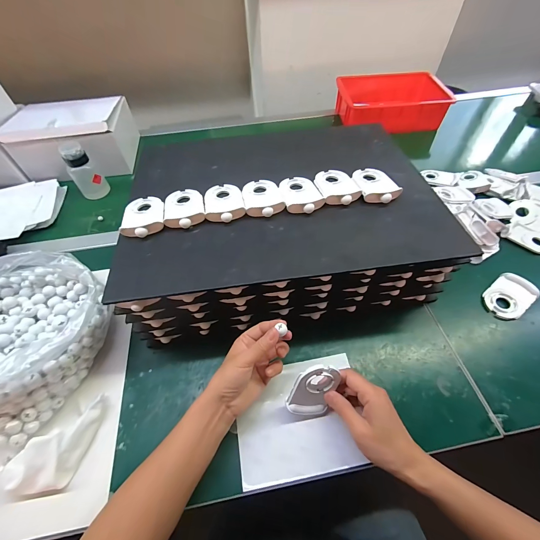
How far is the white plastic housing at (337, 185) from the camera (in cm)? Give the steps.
Endpoints: (316, 187), (358, 187)
True span ≈ 6.7 cm
Apparent span = 358 - 316 = 42 px
Focal length ≈ 270 px
Distance = focal length × true span / apparent span = 270 × 6.7 / 42 = 43.1 cm
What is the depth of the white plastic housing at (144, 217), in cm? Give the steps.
Endpoints: (120, 226), (164, 226)
True span ≈ 6.5 cm
Apparent span = 164 - 120 = 44 px
Distance = focal length × true span / apparent span = 270 × 6.5 / 44 = 39.9 cm
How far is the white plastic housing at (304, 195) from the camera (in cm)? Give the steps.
Endpoints: (281, 196), (322, 196)
True span ≈ 6.3 cm
Apparent span = 322 - 281 = 41 px
Distance = focal length × true span / apparent span = 270 × 6.3 / 41 = 41.5 cm
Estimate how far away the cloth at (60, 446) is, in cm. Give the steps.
Endpoints: (0, 482), (104, 416)
True span ≈ 15.6 cm
Apparent span = √((104 - 0)² + (482 - 416)²) = 123 px
Distance = focal length × true span / apparent span = 270 × 15.6 / 123 = 34.2 cm
